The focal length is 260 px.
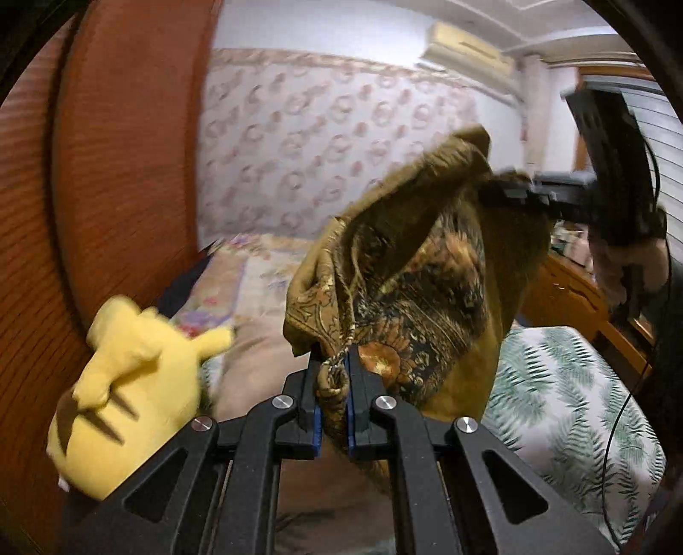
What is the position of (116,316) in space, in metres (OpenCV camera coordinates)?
(-0.358, 0.048, 0.320)

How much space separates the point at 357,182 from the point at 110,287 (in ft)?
5.720

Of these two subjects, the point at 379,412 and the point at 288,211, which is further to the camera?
the point at 288,211

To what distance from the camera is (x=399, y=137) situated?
1.717 metres

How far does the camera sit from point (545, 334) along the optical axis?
393 mm

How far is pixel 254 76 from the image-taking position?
54.72 inches

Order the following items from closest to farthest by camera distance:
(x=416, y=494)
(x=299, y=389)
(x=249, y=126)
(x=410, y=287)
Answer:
1. (x=416, y=494)
2. (x=299, y=389)
3. (x=410, y=287)
4. (x=249, y=126)

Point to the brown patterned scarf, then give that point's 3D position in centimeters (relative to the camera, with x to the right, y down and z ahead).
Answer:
(410, 273), at (4.6, -0.8, 15.9)

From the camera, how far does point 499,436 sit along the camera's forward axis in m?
0.213

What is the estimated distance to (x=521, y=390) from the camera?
27.1 centimetres

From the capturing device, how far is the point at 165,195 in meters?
0.739

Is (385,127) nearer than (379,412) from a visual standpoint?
No

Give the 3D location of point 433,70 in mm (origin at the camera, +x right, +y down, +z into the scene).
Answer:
(765, -1692, 1435)

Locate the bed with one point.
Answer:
(568, 384)

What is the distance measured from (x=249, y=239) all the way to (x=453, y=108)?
1843mm

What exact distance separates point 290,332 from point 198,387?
17.13 inches

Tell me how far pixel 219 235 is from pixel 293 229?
0.601 metres

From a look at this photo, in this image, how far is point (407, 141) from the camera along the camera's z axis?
173.5cm

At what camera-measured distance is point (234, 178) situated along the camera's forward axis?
1749 mm
